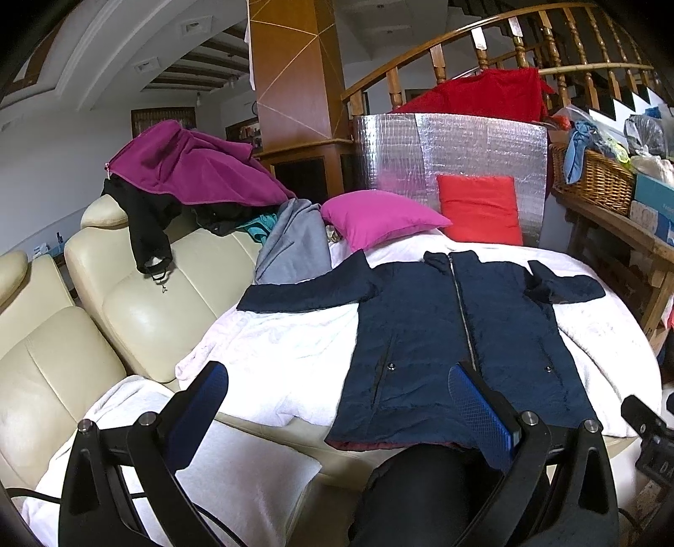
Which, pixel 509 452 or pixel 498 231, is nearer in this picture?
pixel 509 452

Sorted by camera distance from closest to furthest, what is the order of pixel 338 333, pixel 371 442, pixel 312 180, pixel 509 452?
pixel 509 452 < pixel 371 442 < pixel 338 333 < pixel 312 180

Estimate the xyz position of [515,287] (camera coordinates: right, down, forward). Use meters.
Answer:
(0.451, 0.002, 0.548)

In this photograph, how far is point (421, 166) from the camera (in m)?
1.09

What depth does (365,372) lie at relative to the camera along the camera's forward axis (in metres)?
0.42

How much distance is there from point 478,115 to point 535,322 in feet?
3.19

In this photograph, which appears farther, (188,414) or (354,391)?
(354,391)

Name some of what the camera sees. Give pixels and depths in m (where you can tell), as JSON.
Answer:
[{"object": "navy zip-up jacket", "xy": [455, 333], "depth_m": 0.477}, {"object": "cream leather sofa", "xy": [84, 328]}, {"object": "white blanket", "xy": [291, 358], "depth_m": 0.505}, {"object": "magenta garment", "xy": [190, 168], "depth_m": 0.600}]

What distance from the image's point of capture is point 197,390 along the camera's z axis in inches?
3.03

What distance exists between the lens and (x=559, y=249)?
3.283 feet

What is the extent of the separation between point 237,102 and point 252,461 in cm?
464.6

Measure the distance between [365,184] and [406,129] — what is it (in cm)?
35.6

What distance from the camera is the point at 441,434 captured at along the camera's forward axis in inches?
11.29

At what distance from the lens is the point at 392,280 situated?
2.164ft

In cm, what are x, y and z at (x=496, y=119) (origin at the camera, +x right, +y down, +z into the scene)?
(72.4, -76.7, 82.7)

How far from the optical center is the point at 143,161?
1.578ft

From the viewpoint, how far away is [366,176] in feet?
3.92

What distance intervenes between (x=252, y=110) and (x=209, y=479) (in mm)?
4444
